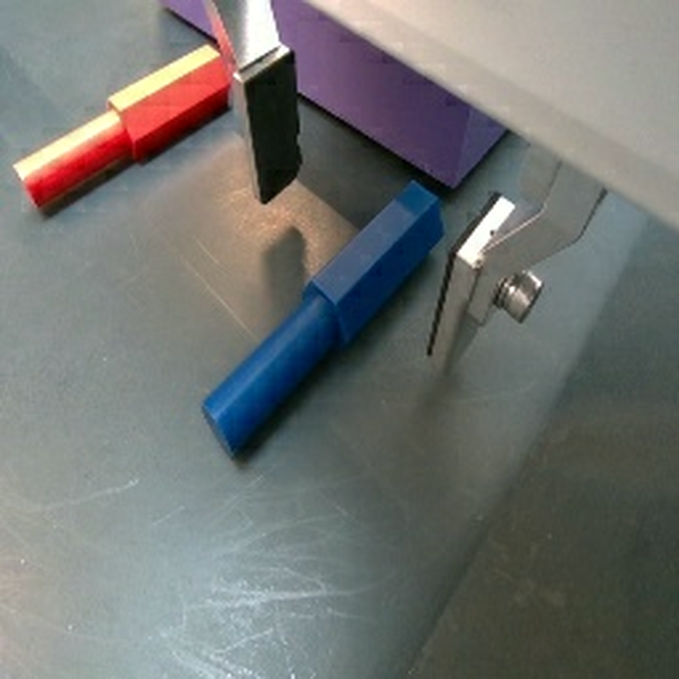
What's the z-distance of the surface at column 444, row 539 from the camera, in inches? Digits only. 5
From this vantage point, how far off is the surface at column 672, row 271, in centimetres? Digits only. 14
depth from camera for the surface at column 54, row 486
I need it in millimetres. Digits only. 124
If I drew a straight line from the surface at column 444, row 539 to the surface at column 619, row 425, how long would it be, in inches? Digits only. 2
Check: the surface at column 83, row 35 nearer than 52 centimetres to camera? Yep
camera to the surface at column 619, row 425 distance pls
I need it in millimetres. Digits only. 106
